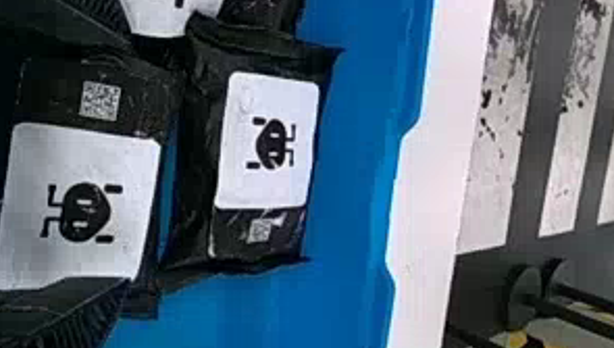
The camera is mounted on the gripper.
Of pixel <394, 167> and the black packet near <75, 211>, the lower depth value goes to the black packet near <75, 211>.
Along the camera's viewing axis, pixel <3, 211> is 0.171 m out.
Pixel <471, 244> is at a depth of 1.889 m.
